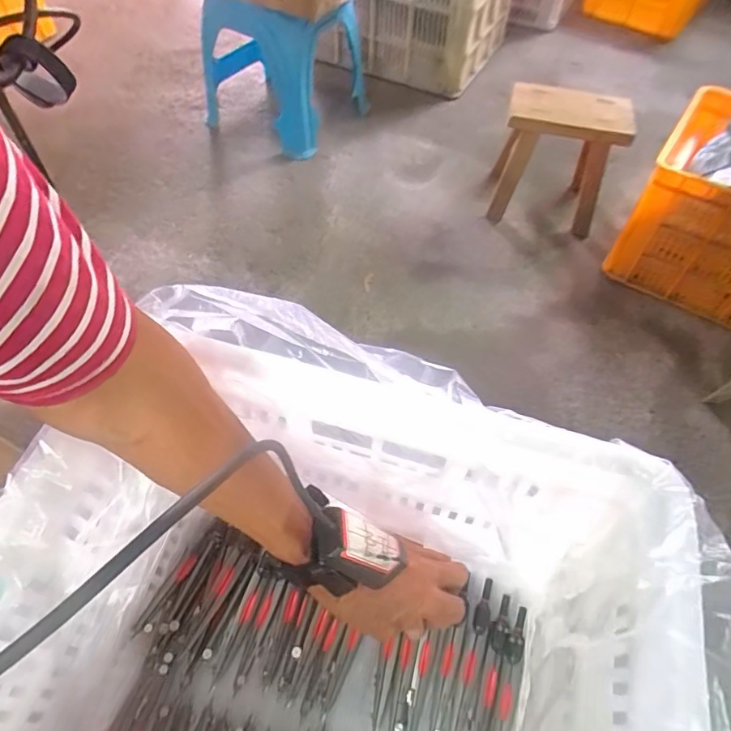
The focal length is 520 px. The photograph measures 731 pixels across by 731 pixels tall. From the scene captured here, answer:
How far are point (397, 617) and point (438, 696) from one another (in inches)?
3.74

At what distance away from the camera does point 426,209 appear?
1176 millimetres

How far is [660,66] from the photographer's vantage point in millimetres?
1455

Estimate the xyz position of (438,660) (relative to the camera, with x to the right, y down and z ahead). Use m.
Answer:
(0.059, 0.237, 0.414)

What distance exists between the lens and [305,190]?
46.78 inches

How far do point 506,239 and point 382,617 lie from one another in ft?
2.989

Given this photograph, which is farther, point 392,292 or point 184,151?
point 184,151

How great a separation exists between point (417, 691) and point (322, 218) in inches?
37.57

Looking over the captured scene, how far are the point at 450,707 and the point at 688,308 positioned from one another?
2.917ft

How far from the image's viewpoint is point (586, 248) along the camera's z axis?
1075mm

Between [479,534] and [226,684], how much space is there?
9.11 inches

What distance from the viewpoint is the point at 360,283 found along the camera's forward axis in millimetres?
1034

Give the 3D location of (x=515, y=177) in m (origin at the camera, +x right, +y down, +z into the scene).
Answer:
(0.314, -0.394, 1.081)

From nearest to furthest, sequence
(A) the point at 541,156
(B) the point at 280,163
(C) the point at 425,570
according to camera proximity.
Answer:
(C) the point at 425,570, (A) the point at 541,156, (B) the point at 280,163

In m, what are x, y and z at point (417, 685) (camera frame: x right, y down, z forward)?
(0.041, 0.252, 0.407)

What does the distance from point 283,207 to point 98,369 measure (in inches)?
39.80

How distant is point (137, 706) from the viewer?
0.395m

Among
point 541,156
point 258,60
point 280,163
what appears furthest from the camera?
point 258,60

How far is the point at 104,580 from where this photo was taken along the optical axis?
152 millimetres

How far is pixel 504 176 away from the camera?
3.613 ft

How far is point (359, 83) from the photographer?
50.64 inches

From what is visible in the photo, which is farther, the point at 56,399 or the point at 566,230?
the point at 566,230

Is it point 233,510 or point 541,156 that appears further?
point 541,156
